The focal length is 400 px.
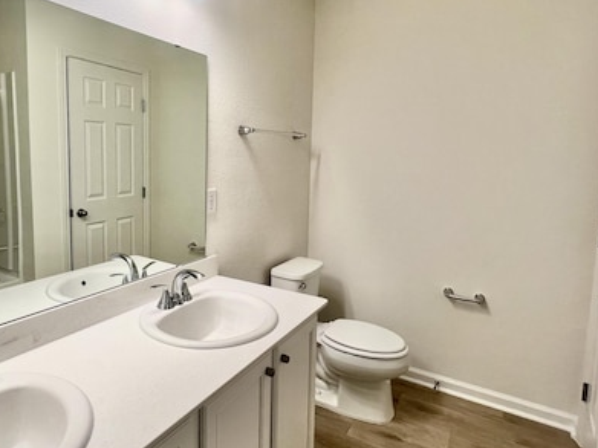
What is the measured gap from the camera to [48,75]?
107cm

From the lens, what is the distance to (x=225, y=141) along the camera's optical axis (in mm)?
1805

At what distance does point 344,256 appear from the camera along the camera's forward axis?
2.63 meters

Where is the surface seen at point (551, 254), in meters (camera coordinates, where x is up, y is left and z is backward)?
(-0.13, -1.20, -2.18)

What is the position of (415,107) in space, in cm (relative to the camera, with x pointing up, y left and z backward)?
(66, -63, -231)

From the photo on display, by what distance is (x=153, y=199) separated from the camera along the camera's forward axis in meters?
1.50

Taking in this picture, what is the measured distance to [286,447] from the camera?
1435 millimetres

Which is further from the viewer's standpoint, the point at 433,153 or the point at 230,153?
the point at 433,153

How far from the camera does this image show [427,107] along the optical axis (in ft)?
7.51

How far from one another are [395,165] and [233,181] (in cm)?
102

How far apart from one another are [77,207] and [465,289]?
2.02 m

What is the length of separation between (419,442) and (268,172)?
148 cm

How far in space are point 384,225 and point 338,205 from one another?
0.99 feet

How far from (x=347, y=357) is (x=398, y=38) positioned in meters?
1.73

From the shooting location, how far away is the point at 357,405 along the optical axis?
2164 millimetres

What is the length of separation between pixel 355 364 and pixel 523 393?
0.95m

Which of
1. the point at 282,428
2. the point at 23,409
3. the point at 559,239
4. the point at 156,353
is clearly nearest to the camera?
the point at 23,409

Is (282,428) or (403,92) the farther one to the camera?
(403,92)

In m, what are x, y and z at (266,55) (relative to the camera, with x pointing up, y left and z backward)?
(0.90, 0.18, -2.04)

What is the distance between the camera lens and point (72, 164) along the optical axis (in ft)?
3.85

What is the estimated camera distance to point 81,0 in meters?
1.10

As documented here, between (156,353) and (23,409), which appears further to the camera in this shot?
(156,353)

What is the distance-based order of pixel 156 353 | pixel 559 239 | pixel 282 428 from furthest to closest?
1. pixel 559 239
2. pixel 282 428
3. pixel 156 353
